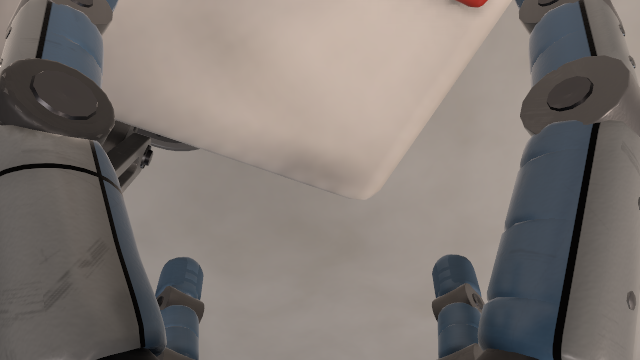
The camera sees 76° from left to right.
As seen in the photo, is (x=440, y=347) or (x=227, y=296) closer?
(x=440, y=347)

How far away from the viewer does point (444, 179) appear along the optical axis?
1.16 metres

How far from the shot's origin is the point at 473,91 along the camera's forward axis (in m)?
0.99

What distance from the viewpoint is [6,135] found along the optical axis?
0.173 ft

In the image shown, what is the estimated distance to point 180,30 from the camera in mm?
164

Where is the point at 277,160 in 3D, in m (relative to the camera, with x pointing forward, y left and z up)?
(0.204, 0.021, 0.010)

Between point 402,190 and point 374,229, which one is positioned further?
point 374,229

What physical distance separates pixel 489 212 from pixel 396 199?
0.29 metres

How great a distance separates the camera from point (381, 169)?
8.23 inches

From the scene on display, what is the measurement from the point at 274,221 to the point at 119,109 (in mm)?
1079

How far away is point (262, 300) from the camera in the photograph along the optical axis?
149.7cm

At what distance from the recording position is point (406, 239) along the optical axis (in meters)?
1.31

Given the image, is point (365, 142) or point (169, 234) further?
point (169, 234)

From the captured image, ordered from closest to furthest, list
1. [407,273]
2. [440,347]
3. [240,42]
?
[440,347] < [240,42] < [407,273]

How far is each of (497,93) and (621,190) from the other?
1047mm

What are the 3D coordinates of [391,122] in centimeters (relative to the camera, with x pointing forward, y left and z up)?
(19.1, -3.3, 2.7)

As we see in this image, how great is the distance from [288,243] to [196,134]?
3.747ft

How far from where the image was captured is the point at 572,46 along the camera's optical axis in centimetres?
6.5

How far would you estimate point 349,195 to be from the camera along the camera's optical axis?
22.0 cm

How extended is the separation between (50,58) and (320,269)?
1370mm

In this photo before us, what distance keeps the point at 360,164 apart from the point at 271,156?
0.146ft

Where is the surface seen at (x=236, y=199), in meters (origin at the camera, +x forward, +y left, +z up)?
(1.195, 0.243, -0.057)

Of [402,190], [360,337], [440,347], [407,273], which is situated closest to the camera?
[440,347]
